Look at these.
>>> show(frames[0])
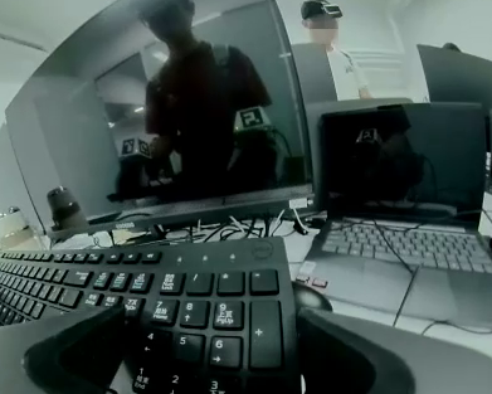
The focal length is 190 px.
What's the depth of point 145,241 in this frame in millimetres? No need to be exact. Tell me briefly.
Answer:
Maybe 423 millimetres.
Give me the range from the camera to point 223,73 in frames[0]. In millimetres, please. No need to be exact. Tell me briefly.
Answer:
Somewhere near 218 millimetres.
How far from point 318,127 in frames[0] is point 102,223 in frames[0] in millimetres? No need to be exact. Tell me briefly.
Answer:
About 486 millimetres, straight-line.
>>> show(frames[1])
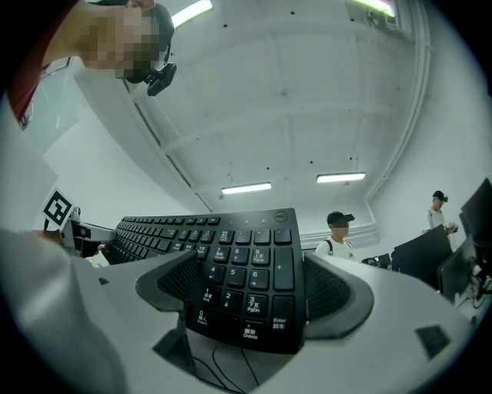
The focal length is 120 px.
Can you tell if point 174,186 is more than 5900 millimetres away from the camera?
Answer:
No.
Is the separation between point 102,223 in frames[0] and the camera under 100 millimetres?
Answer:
No.
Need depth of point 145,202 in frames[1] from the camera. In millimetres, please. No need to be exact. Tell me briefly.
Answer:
Approximately 1876 millimetres.
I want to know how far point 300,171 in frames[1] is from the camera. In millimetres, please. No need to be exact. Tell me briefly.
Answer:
Its depth is about 2666 millimetres.
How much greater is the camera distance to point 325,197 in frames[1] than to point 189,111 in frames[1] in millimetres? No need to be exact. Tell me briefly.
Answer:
By about 1293 millimetres.
